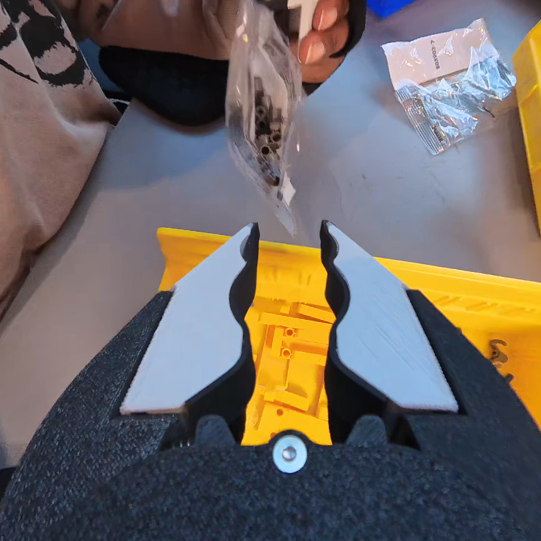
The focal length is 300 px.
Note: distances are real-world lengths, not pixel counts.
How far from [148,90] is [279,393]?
318 millimetres

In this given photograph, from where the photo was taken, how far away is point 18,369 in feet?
0.876

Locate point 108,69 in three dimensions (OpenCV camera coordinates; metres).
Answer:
(-0.174, -0.218, 0.334)

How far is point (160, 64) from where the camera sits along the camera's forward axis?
1.056 feet

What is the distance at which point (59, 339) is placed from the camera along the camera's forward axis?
27.1 cm

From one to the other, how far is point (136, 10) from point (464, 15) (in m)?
0.372

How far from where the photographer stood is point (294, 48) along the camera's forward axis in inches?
6.85

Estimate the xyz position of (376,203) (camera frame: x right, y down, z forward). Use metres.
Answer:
(0.103, -0.065, 0.283)

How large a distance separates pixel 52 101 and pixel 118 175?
7.5cm

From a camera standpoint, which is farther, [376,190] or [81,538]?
[376,190]

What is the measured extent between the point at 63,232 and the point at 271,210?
19.4cm

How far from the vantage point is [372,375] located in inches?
2.69

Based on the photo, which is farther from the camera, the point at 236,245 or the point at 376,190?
the point at 376,190

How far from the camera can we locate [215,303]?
0.090 metres

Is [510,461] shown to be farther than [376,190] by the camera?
No

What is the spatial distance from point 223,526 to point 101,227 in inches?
11.90

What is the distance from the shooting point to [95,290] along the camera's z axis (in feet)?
0.921

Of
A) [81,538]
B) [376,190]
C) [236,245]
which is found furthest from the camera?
[376,190]

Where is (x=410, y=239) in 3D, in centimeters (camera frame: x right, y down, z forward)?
(13.0, -2.9, 27.1)

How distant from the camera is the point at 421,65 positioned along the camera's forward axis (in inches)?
11.86

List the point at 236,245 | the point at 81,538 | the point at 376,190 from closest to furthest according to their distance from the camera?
1. the point at 81,538
2. the point at 236,245
3. the point at 376,190

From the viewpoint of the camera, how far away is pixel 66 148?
0.914 ft

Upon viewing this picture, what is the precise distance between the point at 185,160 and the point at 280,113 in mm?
197
